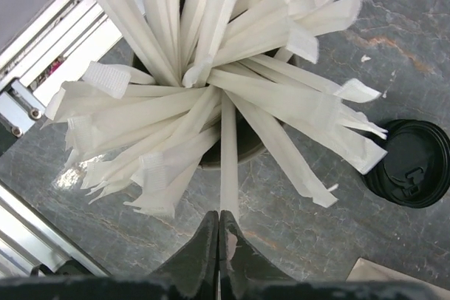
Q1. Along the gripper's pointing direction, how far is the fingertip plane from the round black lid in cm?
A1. Roughly 15 cm.

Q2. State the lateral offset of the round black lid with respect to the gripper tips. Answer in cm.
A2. Right: 21 cm.

